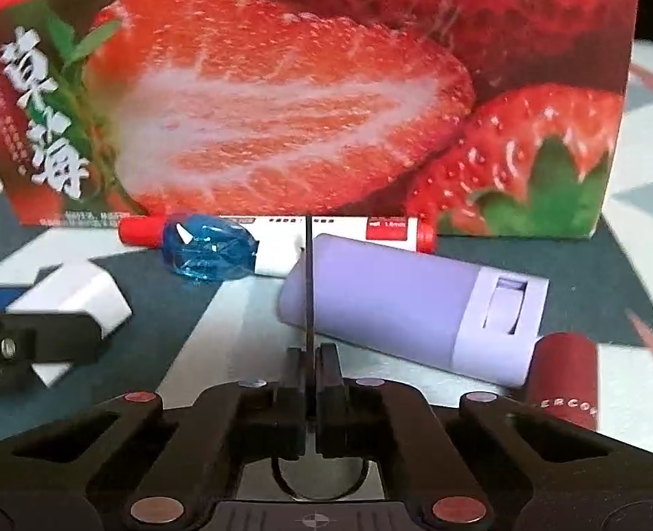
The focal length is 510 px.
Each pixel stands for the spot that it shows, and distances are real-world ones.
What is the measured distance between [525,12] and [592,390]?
0.392ft

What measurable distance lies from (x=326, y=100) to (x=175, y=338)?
108mm

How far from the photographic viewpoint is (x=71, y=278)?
185 mm

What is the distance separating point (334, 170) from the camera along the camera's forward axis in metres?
0.201

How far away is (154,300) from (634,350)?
0.192 metres

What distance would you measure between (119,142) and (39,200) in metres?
0.075

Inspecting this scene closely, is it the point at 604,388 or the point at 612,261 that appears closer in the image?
the point at 604,388

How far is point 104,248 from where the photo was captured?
240 mm

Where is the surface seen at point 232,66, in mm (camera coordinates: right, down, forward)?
(-34, -72, 175)

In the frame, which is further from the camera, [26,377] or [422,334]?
[26,377]

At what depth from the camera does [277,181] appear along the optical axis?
0.209 m

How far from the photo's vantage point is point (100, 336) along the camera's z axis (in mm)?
177

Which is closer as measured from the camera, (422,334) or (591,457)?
(591,457)

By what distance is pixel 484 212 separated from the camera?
20.3 cm

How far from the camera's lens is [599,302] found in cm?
18.0

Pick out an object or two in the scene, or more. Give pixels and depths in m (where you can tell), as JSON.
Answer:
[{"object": "lilac case", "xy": [416, 308], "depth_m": 0.161}, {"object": "dark key", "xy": [308, 280]}, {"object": "dark red tube", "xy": [563, 380], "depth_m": 0.135}]

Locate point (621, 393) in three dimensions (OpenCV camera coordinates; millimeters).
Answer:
(101, 45, 151)

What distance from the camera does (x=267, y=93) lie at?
18.1 centimetres
